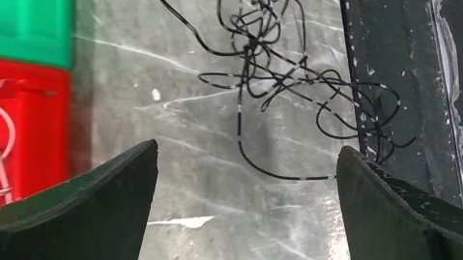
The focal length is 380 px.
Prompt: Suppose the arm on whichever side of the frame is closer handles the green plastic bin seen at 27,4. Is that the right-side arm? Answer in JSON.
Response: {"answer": "no"}

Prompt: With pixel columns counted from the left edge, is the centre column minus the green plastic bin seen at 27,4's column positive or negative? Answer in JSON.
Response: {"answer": "positive"}

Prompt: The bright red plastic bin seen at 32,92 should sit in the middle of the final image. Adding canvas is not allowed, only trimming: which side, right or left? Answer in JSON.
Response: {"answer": "right"}

